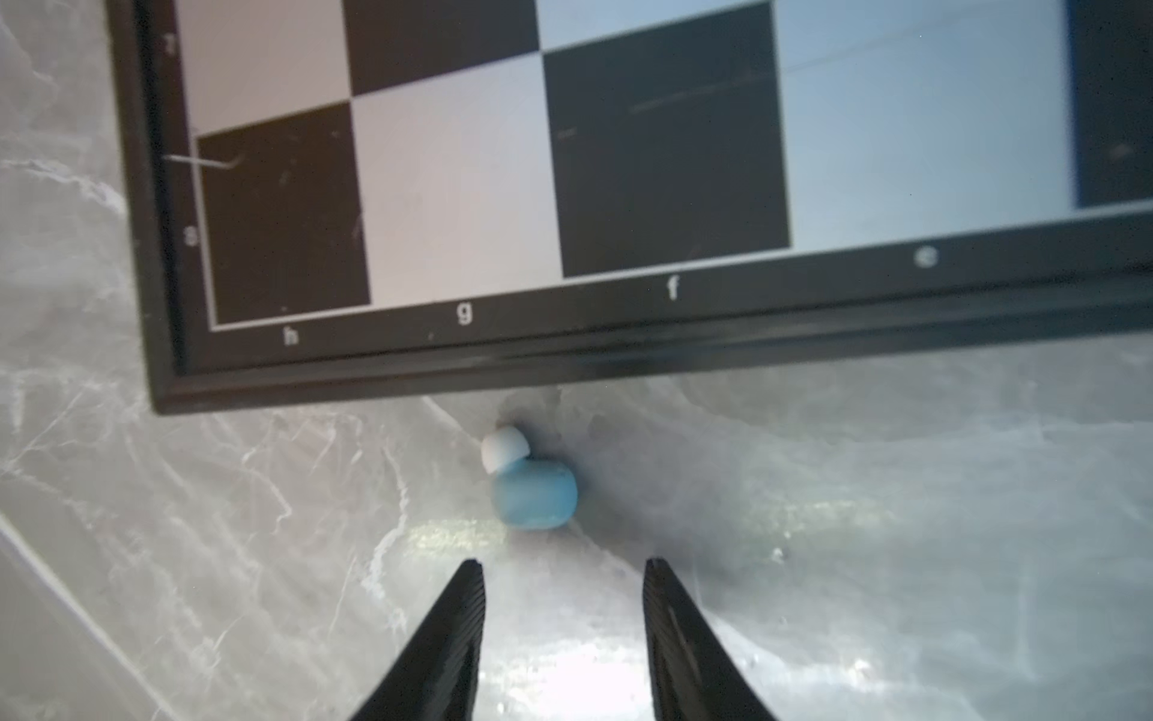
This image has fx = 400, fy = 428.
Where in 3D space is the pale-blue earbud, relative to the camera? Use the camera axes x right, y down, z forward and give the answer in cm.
-0.7, 3.2, 9.7
